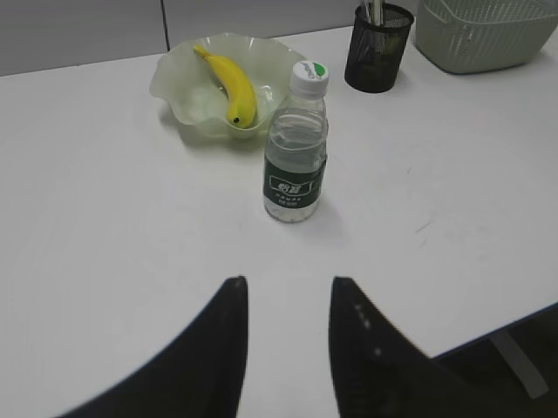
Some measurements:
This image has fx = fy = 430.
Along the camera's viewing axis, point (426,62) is 700 millimeters out.
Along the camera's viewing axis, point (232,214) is 458 millimeters out.
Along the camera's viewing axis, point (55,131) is 535 millimeters out.
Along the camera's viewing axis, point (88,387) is 333 millimeters out.
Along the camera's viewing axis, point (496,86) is 660 millimeters out.
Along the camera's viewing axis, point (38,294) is 384 millimeters out.
